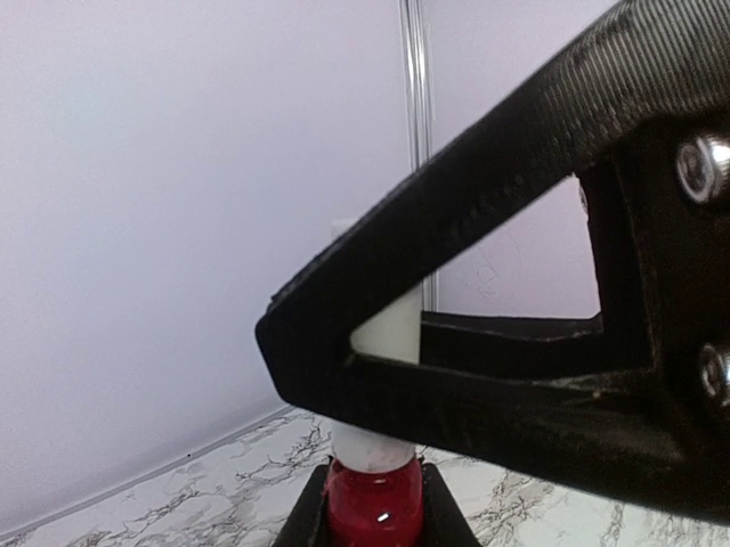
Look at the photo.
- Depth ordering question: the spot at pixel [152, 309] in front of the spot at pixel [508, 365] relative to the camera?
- No
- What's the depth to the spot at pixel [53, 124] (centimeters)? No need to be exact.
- 32 centimetres
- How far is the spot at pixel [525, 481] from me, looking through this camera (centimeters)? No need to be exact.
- 42 centimetres
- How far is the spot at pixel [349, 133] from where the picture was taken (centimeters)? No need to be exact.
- 61 centimetres
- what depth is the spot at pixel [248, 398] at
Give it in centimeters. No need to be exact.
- 58 centimetres
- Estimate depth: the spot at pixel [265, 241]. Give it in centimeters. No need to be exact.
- 55 centimetres
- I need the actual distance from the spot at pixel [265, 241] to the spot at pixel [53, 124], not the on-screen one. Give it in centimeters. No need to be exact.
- 34 centimetres
